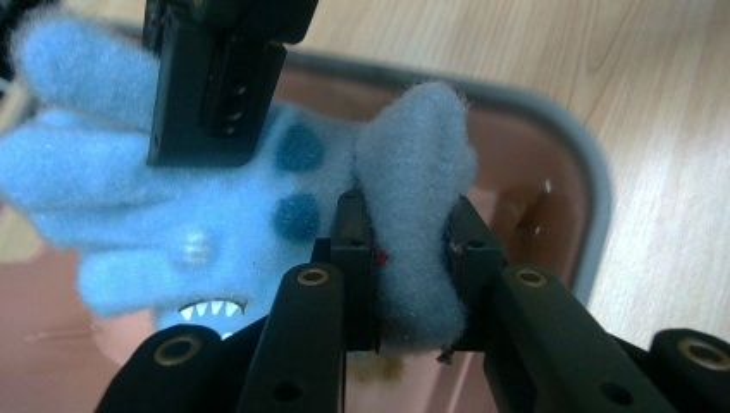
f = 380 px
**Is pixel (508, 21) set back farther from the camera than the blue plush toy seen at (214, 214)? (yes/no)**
yes

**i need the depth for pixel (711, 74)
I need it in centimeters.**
About 18.9 cm.

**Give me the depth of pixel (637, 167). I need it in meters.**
The depth is 0.187 m.

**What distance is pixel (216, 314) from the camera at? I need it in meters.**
It's about 0.111 m away.

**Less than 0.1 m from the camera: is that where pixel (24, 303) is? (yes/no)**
no

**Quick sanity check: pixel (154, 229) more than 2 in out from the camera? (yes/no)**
yes

